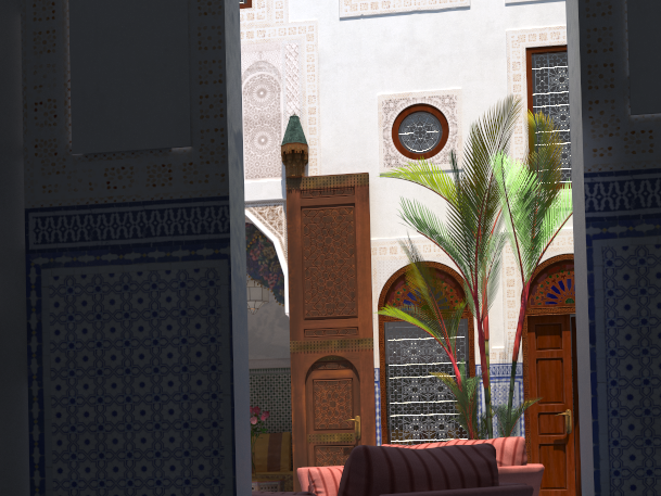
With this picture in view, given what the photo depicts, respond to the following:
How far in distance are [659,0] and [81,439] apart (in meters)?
1.43

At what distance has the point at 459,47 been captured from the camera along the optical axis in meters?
6.87

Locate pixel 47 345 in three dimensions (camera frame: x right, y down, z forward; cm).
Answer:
(-59, 20, 197)

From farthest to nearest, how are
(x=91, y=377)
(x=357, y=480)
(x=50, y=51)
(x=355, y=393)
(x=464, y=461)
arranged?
(x=355, y=393), (x=464, y=461), (x=357, y=480), (x=50, y=51), (x=91, y=377)

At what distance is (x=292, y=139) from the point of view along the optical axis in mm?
6753

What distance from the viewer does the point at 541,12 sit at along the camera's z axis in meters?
6.86

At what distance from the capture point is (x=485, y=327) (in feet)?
19.1

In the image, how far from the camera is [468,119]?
22.2ft

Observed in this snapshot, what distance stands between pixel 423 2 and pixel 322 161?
4.17ft

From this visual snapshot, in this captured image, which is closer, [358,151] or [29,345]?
[29,345]

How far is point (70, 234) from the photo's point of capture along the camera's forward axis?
201 cm

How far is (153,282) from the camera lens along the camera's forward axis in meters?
1.97

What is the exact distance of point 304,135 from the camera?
6.83 metres

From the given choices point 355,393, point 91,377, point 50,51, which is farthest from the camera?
point 355,393

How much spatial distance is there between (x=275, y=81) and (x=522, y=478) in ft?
11.5

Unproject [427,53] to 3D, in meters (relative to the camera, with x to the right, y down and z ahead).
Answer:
(0.66, -1.30, 6.89)

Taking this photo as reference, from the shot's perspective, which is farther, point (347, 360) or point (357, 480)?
point (347, 360)

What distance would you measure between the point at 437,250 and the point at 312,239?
863mm

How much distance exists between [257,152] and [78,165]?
4.87m

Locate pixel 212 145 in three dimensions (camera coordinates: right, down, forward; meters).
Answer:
(-0.24, -0.21, 2.02)

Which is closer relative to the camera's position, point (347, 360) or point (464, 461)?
point (464, 461)

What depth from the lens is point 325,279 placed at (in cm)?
659

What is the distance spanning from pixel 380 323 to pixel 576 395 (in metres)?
1.42
